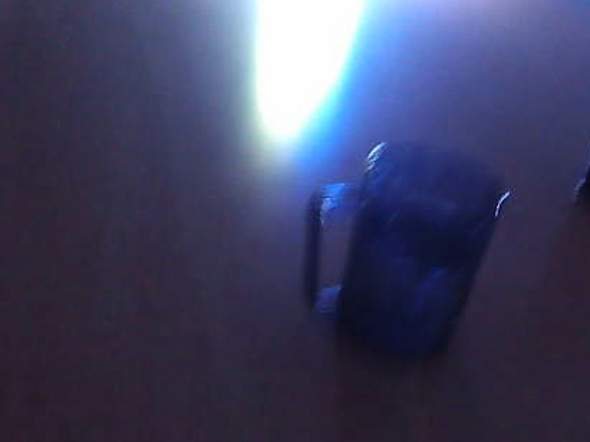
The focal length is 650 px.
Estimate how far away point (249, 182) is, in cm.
49.2
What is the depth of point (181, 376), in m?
0.322
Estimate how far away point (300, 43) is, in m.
0.787
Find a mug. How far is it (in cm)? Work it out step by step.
Position in the image: (424, 205)
Edge pixels: (354, 334), (429, 148)
Apparent size = √((429 - 354)² + (334 - 148)²) = 201 px
Actual size ≈ 11.5 cm
Depth = focal length × actual size / apparent size = 650 × 11.5 / 201 = 37.2 cm
